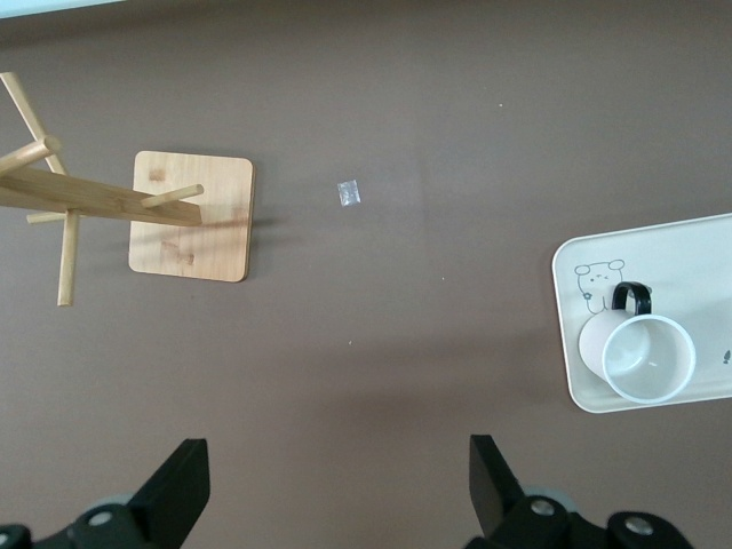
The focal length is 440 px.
Q: If I'm looking through this camera, how far away is the spot at [535, 54]?
A: 53.8 centimetres
Q: Report the depth value at the spot at [56, 496].
A: 62.3 centimetres
Q: How far is the spot at [360, 374] from me, looking through this camera?
A: 57.7 centimetres
Q: So how far away from us is the spot at [451, 428] in this picture?
A: 57.0 centimetres
Q: Which is farther out, the spot at [72, 271] or the spot at [421, 153]?
A: the spot at [421, 153]
Q: What's the distance from my viewpoint to the spot at [594, 488]?
A: 55.8 centimetres
